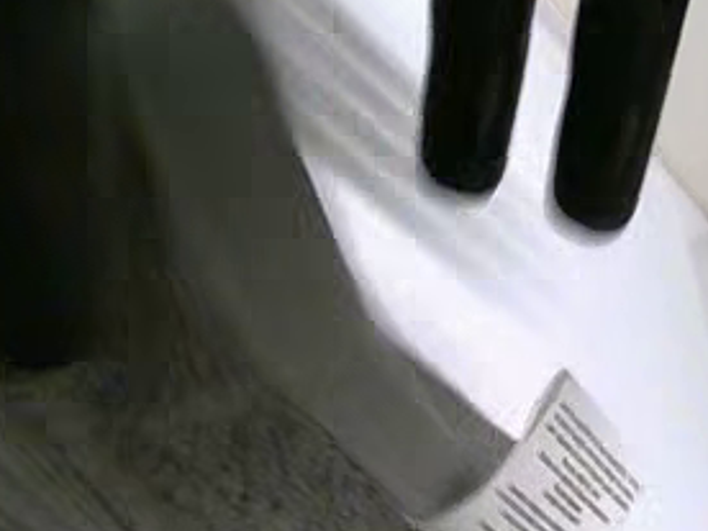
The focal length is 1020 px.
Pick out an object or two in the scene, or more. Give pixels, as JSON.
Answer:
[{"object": "label", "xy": [550, 491]}]

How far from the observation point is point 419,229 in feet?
1.119

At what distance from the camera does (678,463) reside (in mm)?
435

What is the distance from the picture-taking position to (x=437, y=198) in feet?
1.201

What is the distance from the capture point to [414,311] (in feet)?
1.013

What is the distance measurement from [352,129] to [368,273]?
6.2 centimetres

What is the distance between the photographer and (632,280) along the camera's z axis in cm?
51.3

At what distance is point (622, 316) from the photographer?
0.470 metres

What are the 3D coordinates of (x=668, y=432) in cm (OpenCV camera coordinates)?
(14.3, 7.5, 44.2)

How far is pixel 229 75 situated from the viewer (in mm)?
291

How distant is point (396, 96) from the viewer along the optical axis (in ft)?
1.266

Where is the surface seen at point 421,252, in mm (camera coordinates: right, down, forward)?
(23, -4, 334)
